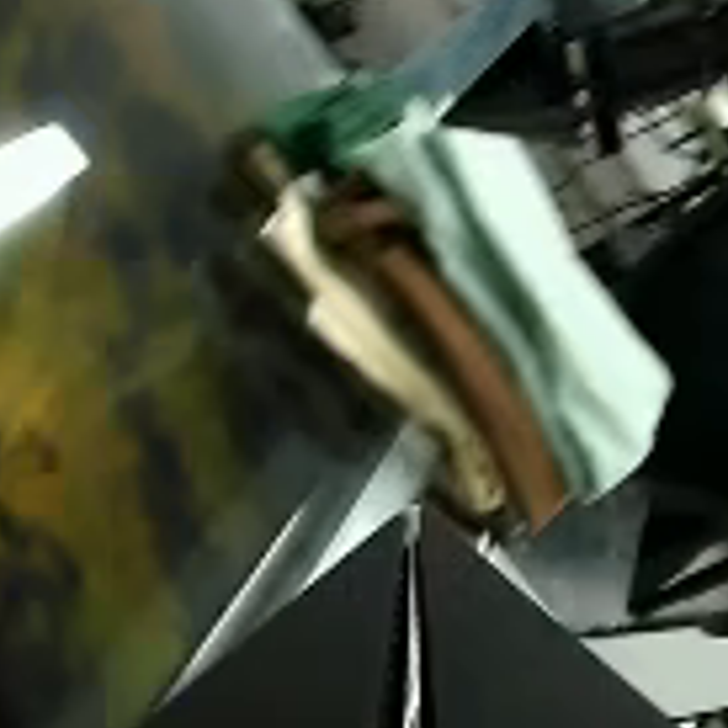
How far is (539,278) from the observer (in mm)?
998

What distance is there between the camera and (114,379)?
0.730 m

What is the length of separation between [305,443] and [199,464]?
11.1cm

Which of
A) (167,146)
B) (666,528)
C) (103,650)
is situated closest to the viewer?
(103,650)

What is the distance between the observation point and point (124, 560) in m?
0.668

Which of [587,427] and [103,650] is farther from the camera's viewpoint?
[587,427]

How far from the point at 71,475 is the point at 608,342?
529 millimetres

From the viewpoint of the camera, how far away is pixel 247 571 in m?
0.741

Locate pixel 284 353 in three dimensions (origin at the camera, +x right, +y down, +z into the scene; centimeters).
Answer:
(-5.5, -0.7, 88.7)

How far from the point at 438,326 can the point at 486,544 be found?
0.542 ft

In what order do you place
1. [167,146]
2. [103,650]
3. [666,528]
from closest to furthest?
[103,650], [167,146], [666,528]

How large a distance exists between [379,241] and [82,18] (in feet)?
0.847

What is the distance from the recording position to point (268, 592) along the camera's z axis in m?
0.746

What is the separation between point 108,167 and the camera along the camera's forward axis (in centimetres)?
82.2

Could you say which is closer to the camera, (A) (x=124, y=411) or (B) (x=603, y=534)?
(A) (x=124, y=411)

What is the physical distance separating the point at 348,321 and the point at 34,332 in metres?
0.294

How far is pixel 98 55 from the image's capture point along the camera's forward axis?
0.875 m

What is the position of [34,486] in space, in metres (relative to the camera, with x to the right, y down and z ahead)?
(-0.164, 0.061, 0.641)

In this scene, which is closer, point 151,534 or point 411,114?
point 151,534

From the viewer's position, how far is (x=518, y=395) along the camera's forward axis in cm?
97.4

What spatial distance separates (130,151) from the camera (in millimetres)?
850

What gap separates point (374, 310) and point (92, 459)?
32.0 cm

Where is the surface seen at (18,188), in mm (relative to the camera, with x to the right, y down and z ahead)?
(-198, -101, 739)
